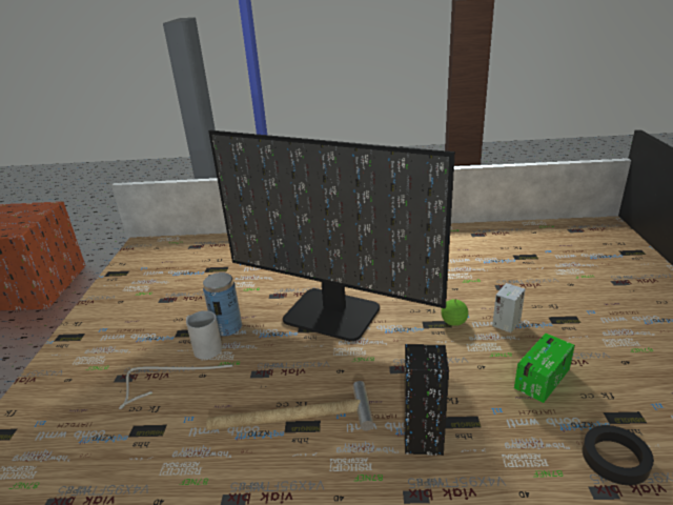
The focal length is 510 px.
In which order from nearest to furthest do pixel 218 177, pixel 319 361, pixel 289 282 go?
pixel 319 361
pixel 218 177
pixel 289 282

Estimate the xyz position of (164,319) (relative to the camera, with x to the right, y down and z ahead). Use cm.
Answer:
(-45.8, 17.8, 136.1)

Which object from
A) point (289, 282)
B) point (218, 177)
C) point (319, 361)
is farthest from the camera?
point (289, 282)

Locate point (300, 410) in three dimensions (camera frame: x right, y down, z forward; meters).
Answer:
(-0.072, 0.316, 1.019)

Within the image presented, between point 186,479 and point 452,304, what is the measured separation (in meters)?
0.699

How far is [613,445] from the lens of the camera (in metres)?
0.934

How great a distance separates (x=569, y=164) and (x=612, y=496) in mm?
1096

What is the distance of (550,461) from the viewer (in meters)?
0.913

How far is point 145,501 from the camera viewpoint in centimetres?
88.9

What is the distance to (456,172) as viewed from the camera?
1.668 metres

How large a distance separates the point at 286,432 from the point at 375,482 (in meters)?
0.205

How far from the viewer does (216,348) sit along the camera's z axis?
47.66 inches

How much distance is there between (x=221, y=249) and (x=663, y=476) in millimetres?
1301

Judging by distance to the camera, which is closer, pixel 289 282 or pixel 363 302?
pixel 363 302

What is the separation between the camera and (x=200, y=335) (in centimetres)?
117.4

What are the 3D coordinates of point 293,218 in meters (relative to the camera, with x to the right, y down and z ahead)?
(-0.103, -0.083, 1.236)

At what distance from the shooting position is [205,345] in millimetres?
1190

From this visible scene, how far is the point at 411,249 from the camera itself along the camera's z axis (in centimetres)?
113.0

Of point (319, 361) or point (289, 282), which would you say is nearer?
point (319, 361)

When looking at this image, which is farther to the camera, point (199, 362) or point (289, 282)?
point (289, 282)

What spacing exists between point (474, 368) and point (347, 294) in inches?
16.60

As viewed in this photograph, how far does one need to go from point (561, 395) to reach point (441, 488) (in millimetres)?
347

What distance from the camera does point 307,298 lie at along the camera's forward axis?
1.391 meters
